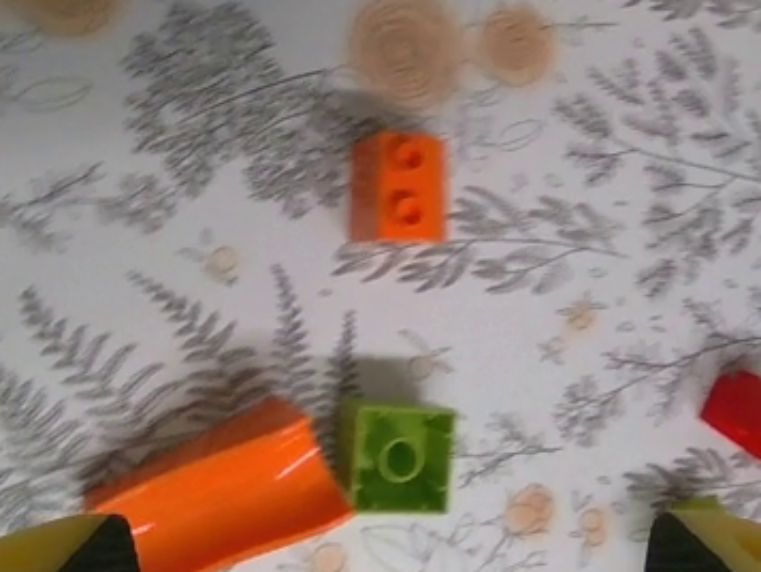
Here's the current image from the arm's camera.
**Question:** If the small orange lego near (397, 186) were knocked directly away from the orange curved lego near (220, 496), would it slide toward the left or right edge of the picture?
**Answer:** Right.

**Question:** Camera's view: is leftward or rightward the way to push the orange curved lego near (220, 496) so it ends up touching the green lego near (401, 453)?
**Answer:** Rightward.

